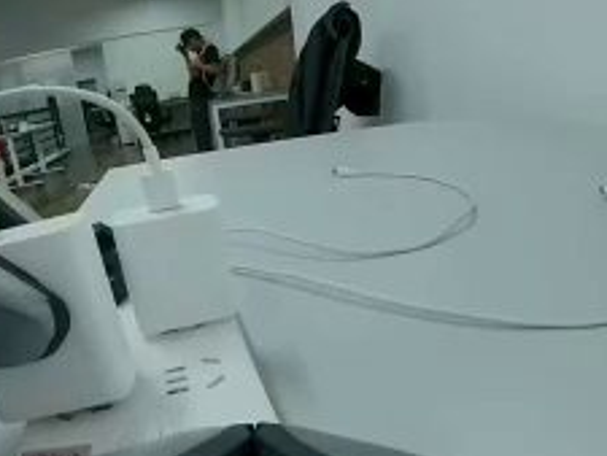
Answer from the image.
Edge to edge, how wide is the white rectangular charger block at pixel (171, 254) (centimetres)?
5
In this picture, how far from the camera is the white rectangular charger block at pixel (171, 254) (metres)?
0.18
